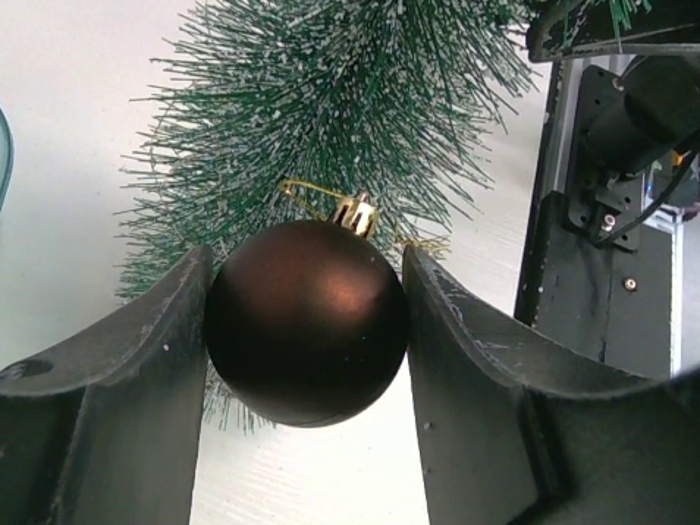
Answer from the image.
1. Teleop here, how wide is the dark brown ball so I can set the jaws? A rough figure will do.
About 5 cm.
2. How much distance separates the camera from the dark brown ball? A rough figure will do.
Maybe 12 cm.
